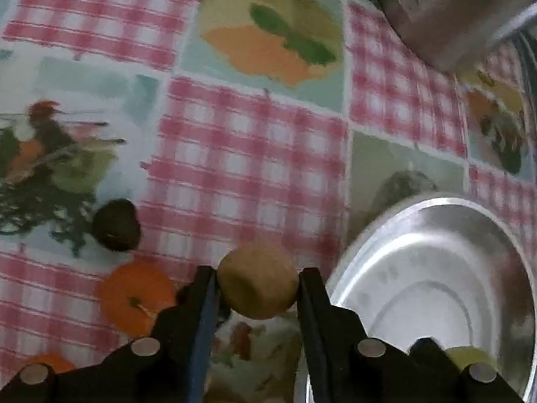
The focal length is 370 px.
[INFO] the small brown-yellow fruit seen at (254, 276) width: 25 mm.
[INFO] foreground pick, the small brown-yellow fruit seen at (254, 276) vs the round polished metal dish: The small brown-yellow fruit.
